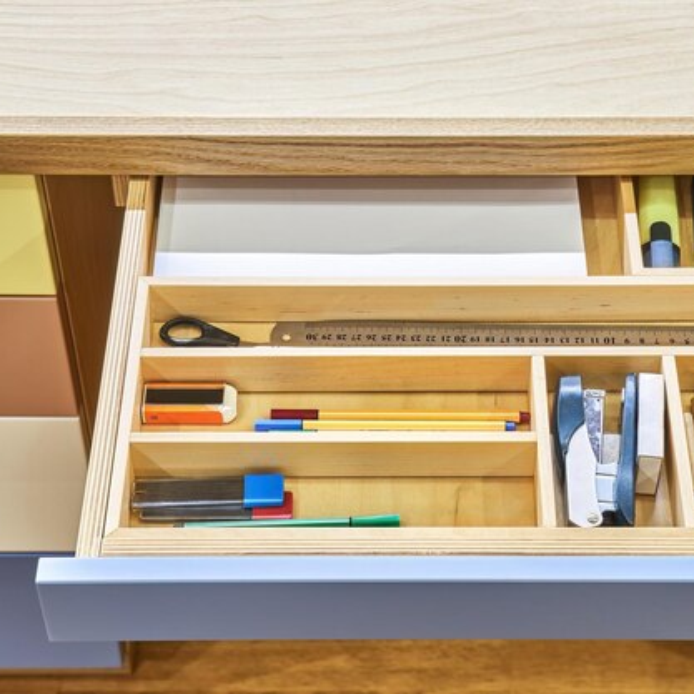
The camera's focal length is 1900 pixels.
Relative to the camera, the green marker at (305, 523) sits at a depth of 112 cm.
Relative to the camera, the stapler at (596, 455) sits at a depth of 115 cm.
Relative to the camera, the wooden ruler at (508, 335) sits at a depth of 119 cm.
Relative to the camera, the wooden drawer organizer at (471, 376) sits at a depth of 118 cm.
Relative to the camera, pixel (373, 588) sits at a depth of 100 cm.
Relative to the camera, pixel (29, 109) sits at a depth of 111 cm.
